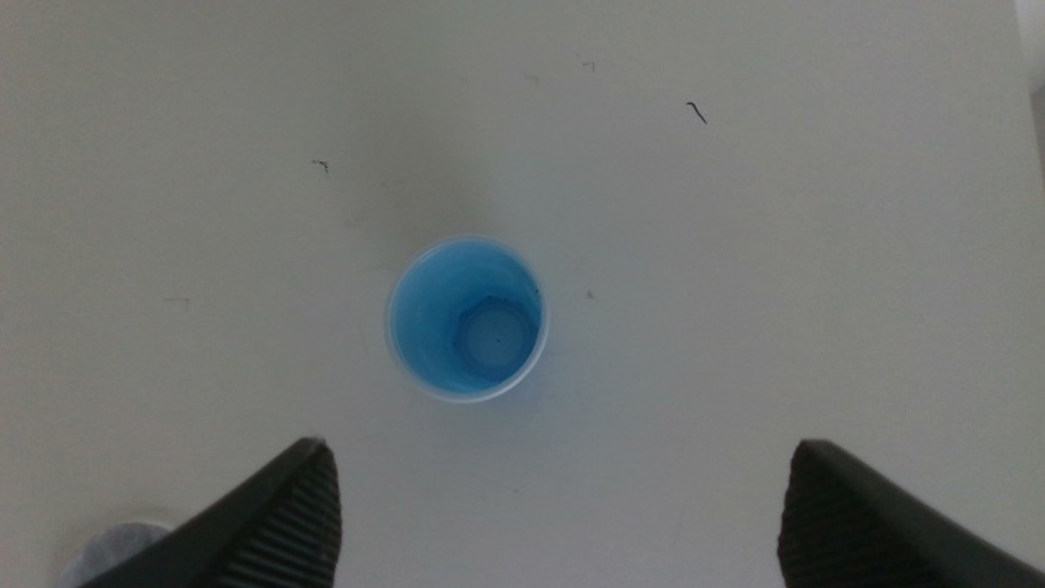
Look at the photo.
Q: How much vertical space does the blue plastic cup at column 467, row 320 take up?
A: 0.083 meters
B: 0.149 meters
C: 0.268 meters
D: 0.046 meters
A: A: 0.083 meters
